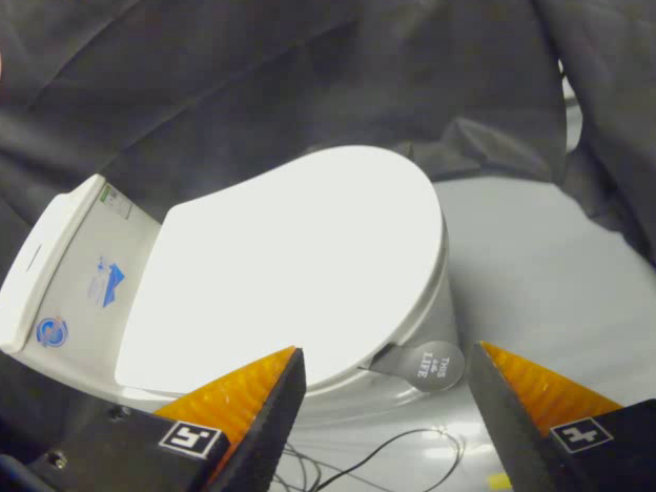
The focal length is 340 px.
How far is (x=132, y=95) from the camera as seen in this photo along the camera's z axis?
806 millimetres

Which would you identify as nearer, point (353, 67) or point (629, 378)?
point (629, 378)

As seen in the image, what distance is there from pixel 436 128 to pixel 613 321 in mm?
798

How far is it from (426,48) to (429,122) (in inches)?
10.77

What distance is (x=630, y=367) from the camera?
1.164ft

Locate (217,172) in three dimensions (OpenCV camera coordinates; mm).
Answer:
(-395, -279, 1113)

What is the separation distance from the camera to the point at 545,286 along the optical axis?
55.7 cm

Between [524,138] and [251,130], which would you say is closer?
[524,138]

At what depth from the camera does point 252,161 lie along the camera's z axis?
3.562ft

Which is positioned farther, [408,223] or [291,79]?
[291,79]

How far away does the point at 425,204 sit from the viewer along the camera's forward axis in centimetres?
33.6

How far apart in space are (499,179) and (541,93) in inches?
12.83

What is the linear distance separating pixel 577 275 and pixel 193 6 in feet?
3.796

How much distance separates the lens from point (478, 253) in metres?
0.687

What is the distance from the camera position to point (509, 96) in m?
0.759

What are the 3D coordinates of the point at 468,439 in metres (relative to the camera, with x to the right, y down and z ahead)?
(0.206, 0.374, 0.431)

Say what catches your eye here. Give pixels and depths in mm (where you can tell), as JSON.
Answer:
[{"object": "pale floor", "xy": [571, 289], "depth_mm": 520}, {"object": "white toilet", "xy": [254, 289]}]

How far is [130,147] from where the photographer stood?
0.977m
